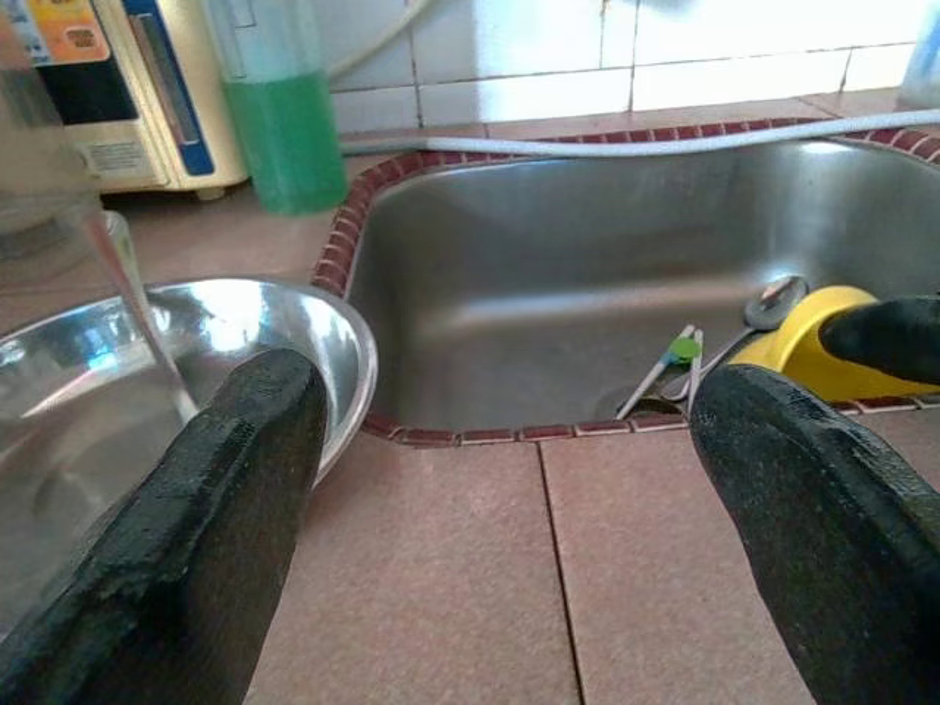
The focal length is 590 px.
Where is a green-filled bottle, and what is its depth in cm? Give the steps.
Position in the image: (266, 37)
Edge pixels: (232, 111), (328, 92)
Size in pixels = √((328 − 232)² + (111 − 92)²) = 98 px
Physical size ≈ 5.6 cm
Depth = focal length × physical size ÷ size in pixels = 590 × 5.6 ÷ 98 = 33.7 cm
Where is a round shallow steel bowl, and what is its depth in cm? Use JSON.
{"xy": [90, 422], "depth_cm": 21.8}
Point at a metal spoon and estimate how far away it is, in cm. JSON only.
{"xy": [765, 312], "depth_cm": 48.4}
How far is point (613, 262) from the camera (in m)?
0.50
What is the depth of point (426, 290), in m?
0.47
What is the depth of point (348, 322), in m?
0.21
